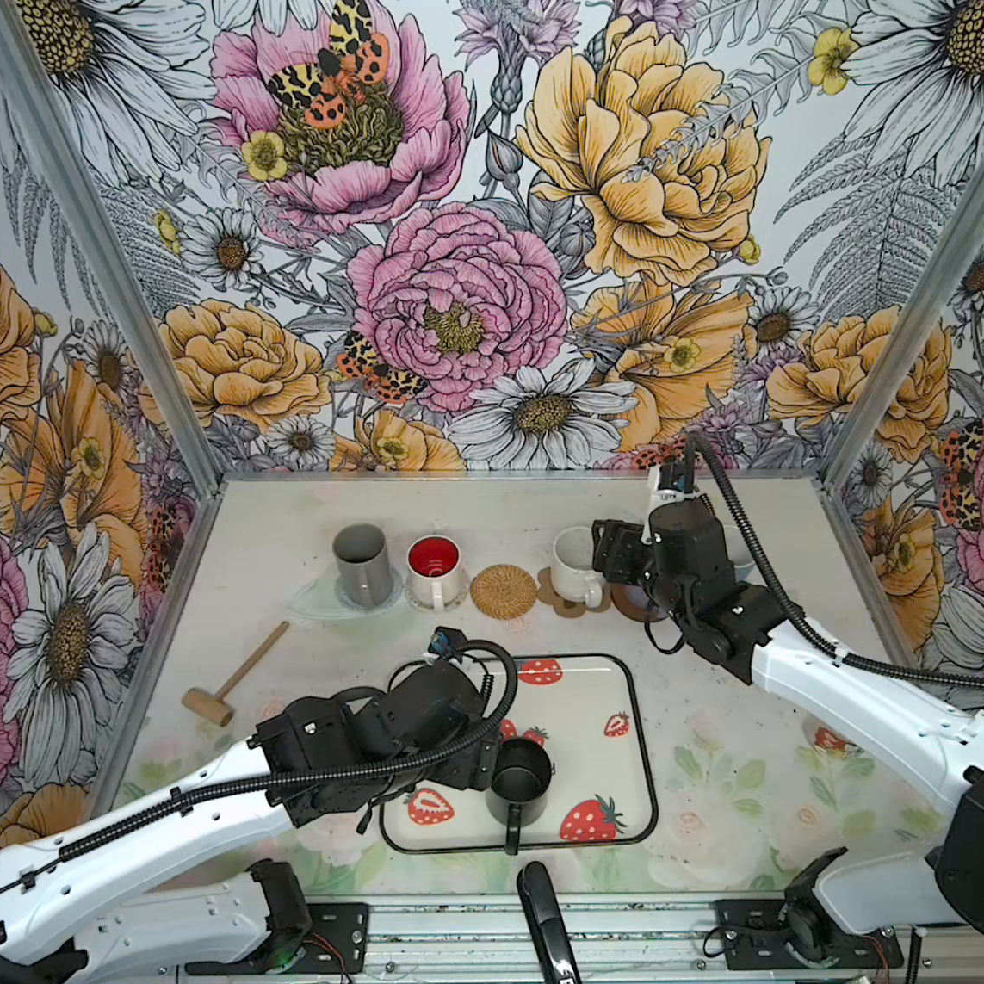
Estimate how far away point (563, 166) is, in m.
0.88
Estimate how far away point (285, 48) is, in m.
0.78
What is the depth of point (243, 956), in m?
0.63
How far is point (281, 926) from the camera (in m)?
0.63
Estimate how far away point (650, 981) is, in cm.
72.9
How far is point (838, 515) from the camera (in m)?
1.26
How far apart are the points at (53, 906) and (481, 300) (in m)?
0.89
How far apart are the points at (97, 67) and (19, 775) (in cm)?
85.0
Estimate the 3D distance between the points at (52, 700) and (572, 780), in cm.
67.5
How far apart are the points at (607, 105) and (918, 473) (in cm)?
73.0
